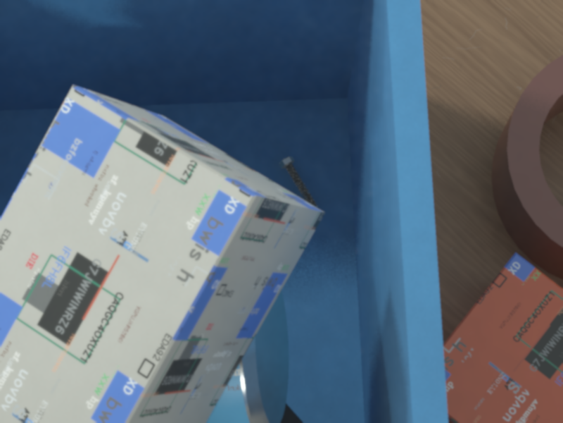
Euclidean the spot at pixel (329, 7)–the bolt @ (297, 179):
12.2 centimeters
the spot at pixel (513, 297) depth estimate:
64.3 centimeters
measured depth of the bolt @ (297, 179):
71.3 centimeters
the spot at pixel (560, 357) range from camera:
63.7 centimeters
